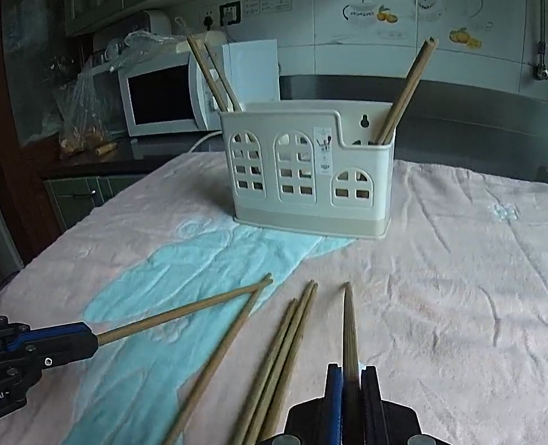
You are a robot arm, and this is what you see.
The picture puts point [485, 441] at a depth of 6.4 inches.
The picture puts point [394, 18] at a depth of 37.2 inches.
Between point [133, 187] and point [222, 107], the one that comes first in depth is point [222, 107].
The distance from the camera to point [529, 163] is 25.6 inches.
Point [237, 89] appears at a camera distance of 37.0 inches.
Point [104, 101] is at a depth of 47.7 inches.
